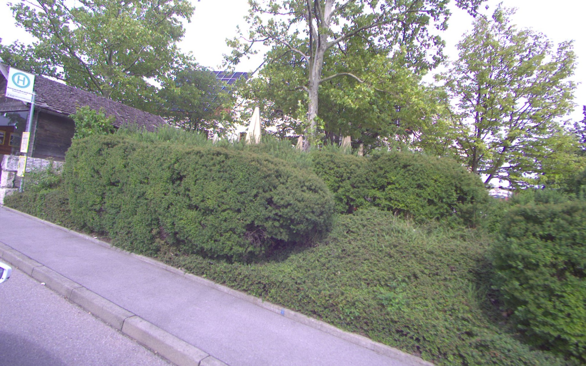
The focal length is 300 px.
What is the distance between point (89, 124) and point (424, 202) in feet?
29.6

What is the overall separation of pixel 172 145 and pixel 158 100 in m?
14.0

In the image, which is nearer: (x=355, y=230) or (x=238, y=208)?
(x=238, y=208)

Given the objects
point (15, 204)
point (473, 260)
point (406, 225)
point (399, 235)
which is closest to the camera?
point (473, 260)

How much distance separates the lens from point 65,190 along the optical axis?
6.76 metres

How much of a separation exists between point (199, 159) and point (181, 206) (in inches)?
25.9

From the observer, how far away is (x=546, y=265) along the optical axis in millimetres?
2296

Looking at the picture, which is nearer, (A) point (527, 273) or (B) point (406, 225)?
(A) point (527, 273)

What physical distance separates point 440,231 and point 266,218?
2.59 m

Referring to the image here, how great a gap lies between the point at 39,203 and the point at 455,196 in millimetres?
8032

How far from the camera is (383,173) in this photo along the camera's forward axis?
15.7 feet

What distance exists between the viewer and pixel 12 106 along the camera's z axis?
890 centimetres

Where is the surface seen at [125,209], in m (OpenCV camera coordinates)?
(-2.70, 0.28, 4.81)

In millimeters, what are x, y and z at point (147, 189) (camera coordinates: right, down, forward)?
(-2193, -26, 4491)

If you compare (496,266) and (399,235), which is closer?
(496,266)

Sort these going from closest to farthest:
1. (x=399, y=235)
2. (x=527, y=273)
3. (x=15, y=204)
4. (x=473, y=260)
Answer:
(x=527, y=273) < (x=473, y=260) < (x=399, y=235) < (x=15, y=204)

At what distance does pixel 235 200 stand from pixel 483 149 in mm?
9547

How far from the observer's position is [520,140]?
1092 cm

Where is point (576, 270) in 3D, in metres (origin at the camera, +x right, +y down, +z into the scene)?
(2.16, 0.58, 2.31)

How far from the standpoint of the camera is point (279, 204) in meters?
3.49

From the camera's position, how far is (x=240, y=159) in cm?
365

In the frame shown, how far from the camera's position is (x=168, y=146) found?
4.51 meters

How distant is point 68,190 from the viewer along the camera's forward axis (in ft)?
18.5
